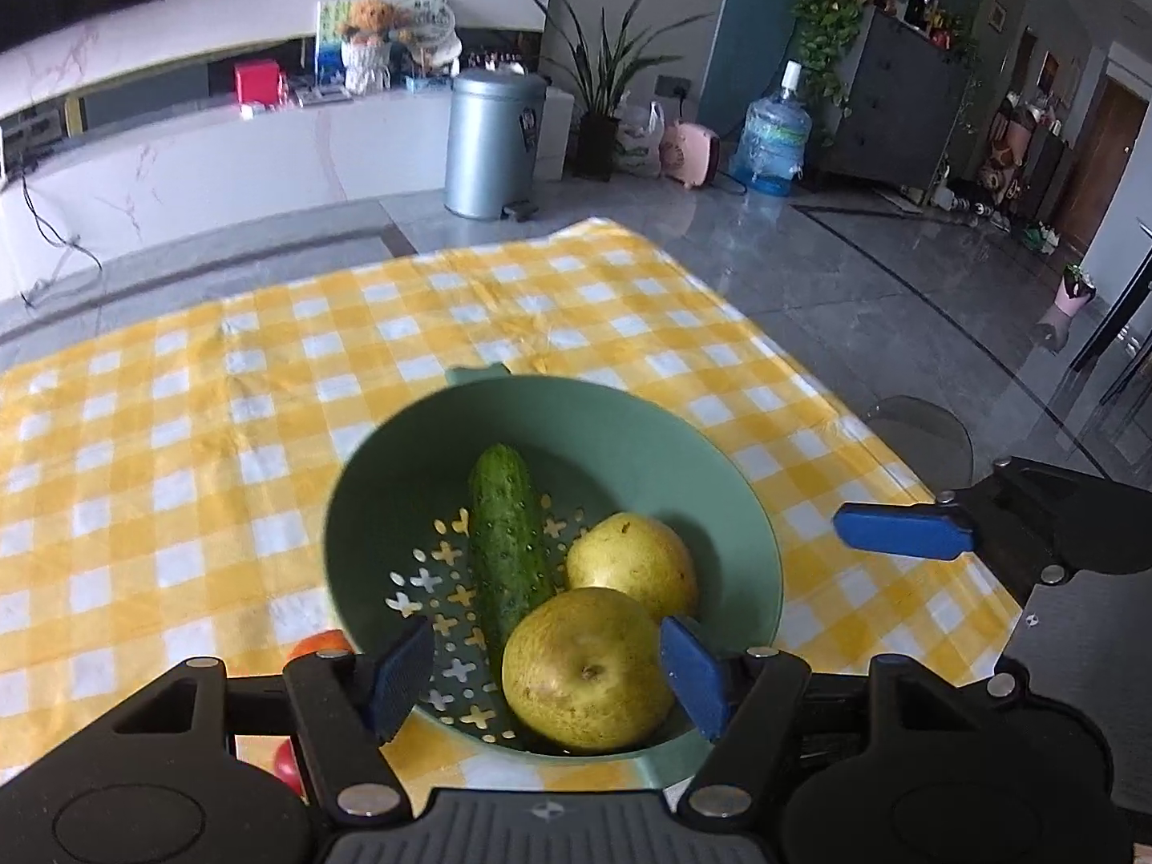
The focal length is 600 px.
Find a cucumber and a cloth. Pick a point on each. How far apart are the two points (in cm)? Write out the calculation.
Cucumber: pixel (504, 543), depth: about 27.5 cm
Cloth: pixel (143, 446), depth: about 33.5 cm
Gap in the image plane: about 25.6 cm
Depth gap = 33.5 - 27.5 = 6.0 cm
Distance = sqrt(gap in the image plane^2 + depth gap^2) = sqrt(25.6^2 + 6.0^2) = 26.3 cm
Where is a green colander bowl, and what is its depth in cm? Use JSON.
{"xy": [384, 462], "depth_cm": 27.0}
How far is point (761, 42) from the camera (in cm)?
186.6
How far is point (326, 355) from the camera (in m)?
0.417
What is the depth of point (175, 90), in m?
1.186
